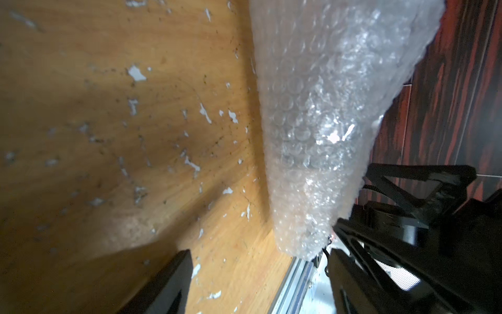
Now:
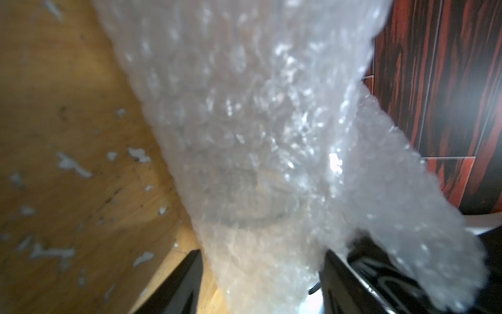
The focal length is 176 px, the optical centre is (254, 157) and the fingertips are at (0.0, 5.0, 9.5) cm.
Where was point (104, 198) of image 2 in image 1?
[215, 140]
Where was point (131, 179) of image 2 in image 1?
[227, 132]
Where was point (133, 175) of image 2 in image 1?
[229, 130]
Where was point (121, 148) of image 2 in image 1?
[225, 109]
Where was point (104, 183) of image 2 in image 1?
[216, 130]
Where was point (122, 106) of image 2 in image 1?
[229, 80]
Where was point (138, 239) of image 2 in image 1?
[226, 175]
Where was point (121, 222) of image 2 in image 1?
[220, 160]
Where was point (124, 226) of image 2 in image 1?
[221, 163]
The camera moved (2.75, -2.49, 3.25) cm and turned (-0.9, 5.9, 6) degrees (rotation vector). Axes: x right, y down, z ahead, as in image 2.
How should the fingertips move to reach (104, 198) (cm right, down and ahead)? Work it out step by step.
In image 1: (215, 140)
Lens distortion: small
Corrected for the turn = (215, 140) rotated by (0.9, -5.9, -6) degrees = (194, 142)
Shift in x = 194 − 104 = 90 px
Pixels from centre = 194 − 254 = -60 px
Depth = (focal length × move right − pixels from centre × move ahead) / shift = (176 × 2.75 − (-60) × 3.25) / 90 = (484 − (-195)) / 90 = 679 / 90 = 7.5 cm
Right of the camera = (x − centre x) × depth / focal length = (104 − 254) × 7.5 / 176 = -6.4 cm
Down from the camera = (y − centre y) × depth / focal length = (198 − 157) × 7.5 / 176 = 1.7 cm
Offset = (right, down, depth) − fingertips = (-6.4, 1.7, 7.5) − (0.0, 5.0, 9.5) = (-6.4, -3.3, -2.0) cm
Would closing now pinch that exact spot? no
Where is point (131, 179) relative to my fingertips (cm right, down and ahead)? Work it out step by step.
In image 1: (227, 132)
Lens distortion: small
Corrected for the turn = (227, 132) rotated by (0.9, -5.9, -6) degrees = (205, 133)
Shift in x = 205 − 131 = 74 px
Pixels from centre = 205 − 254 = -49 px
Depth = (focal length × move right − pixels from centre × move ahead) / shift = (176 × 2.75 − (-49) × 3.25) / 74 = (484 − (-159.25)) / 74 = 643.25 / 74 = 8.7 cm
Right of the camera = (x − centre x) × depth / focal length = (131 − 254) × 8.7 / 176 = -6.1 cm
Down from the camera = (y − centre y) × depth / focal length = (179 − 157) × 8.7 / 176 = 1.1 cm
Offset = (right, down, depth) − fingertips = (-6.1, 1.1, 8.7) − (0.0, 5.0, 9.5) = (-6.1, -3.9, -0.8) cm
Would closing now pinch that exact spot? no
